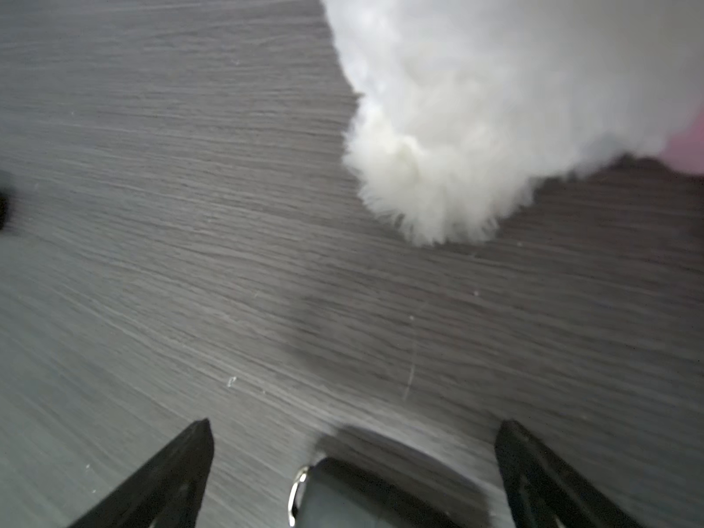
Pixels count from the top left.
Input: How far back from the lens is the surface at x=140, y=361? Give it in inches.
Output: 6.5in
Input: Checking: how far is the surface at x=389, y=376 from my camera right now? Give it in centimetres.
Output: 11.3cm
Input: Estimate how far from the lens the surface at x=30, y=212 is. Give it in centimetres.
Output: 21.8cm
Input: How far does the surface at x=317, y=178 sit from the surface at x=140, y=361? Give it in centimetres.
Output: 13.4cm
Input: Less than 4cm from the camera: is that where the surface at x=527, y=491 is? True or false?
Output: false
